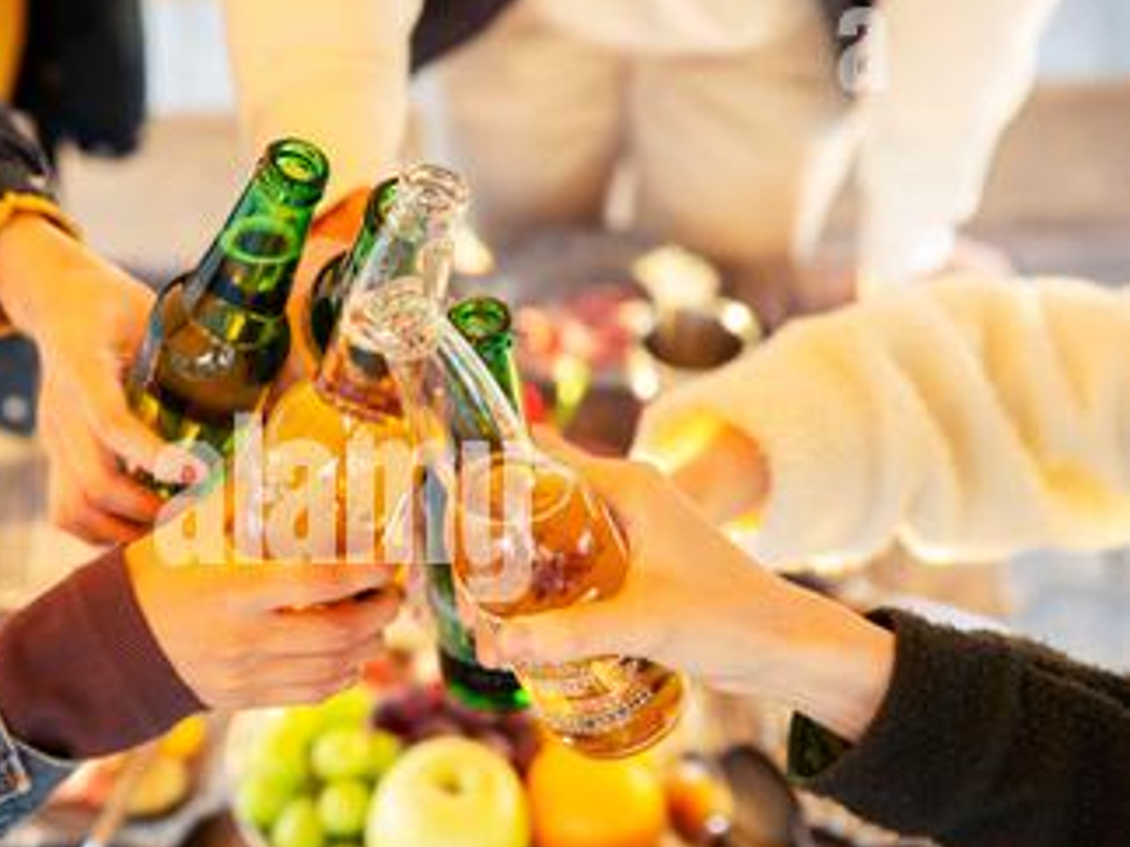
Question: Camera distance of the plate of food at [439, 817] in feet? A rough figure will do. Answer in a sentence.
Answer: The plate of food at [439, 817] appears at a camera distance of 5 ft.

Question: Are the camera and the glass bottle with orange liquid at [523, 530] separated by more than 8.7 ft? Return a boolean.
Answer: False

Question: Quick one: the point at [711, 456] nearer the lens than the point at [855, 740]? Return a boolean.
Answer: False

